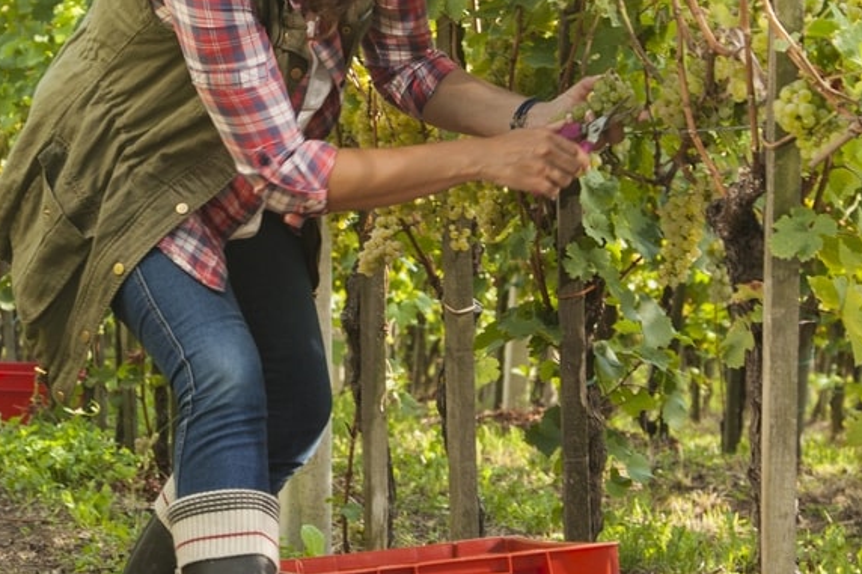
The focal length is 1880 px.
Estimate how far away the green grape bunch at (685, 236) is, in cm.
335.2
